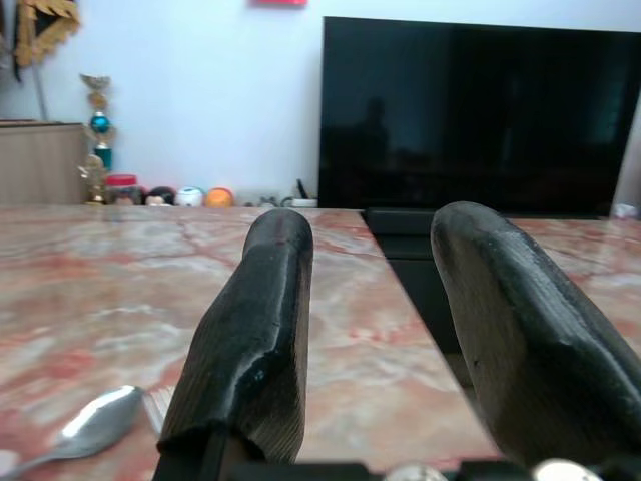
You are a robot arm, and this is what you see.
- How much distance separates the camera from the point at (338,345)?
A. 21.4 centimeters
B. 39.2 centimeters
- B
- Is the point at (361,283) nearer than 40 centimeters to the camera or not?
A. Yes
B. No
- B
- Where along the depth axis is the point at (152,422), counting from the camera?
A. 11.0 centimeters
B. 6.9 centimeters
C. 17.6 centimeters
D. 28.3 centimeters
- D
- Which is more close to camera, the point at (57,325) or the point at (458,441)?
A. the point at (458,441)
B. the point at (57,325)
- A
